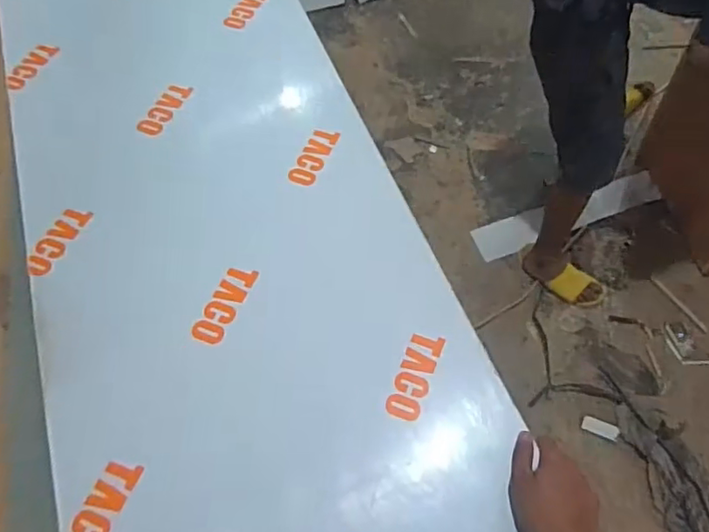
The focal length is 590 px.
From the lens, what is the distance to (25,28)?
43.55 inches

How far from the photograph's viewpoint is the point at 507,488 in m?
0.648

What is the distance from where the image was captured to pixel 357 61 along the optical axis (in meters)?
2.205

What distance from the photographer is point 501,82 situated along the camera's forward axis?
2.051 metres

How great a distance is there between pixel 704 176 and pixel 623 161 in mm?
309

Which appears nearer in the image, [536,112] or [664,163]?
[664,163]

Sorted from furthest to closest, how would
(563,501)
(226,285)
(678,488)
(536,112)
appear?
(536,112) > (678,488) > (226,285) > (563,501)

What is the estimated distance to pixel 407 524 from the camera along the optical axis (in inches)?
26.68

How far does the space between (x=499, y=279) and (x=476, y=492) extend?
105.7 centimetres

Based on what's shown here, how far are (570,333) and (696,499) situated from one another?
48.9 centimetres

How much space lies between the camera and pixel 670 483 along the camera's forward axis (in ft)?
4.447

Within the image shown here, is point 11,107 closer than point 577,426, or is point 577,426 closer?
point 11,107

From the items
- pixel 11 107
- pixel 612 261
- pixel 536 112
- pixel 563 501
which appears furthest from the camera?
pixel 536 112

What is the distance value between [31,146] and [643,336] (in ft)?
4.792

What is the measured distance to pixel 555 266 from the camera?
1.583m

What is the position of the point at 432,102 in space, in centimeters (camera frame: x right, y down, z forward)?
(27.3, -56.0, 198.3)

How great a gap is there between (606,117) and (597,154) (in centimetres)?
9.2

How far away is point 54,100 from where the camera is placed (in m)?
1.019

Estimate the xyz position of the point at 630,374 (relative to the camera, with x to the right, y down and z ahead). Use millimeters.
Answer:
(734, 289, 1499)

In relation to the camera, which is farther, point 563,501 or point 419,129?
point 419,129

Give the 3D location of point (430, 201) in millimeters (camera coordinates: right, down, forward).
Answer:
(241, -204, 1819)

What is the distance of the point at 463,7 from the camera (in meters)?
2.460

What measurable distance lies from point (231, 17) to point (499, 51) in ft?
4.254
